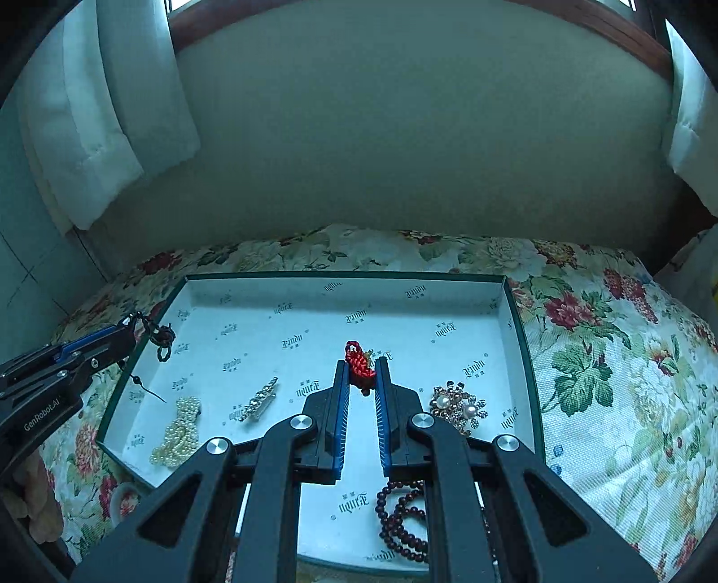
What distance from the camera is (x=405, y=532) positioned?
111mm

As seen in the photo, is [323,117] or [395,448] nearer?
[395,448]

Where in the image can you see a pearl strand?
(177, 433)

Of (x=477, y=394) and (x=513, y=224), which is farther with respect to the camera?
(x=513, y=224)

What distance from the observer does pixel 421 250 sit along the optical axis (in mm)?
314

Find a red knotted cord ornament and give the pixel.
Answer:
[359,363]

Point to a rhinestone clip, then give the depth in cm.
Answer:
(259, 399), 18.6 cm

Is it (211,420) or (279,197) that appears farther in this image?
(279,197)

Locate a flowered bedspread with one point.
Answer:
(606, 359)

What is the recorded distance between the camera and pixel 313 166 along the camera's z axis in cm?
33.9

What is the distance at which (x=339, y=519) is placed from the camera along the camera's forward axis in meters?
0.13

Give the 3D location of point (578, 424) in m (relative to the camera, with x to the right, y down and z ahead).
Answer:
(0.163, 0.094, 0.143)

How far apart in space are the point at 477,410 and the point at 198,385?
0.23 metres

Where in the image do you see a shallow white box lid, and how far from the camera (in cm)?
(449, 287), 22.4 cm

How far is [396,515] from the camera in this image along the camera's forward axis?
0.12 metres

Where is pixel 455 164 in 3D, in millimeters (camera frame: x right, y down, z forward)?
(125, -182, 321)

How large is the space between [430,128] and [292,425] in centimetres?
35.3

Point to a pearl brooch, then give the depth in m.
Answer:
(458, 406), 0.159 m

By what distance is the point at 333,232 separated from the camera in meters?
0.35

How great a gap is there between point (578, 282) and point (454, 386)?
0.762 ft

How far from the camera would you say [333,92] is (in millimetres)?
271

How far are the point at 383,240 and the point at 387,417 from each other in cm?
27.3

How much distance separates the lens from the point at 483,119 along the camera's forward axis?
0.27m
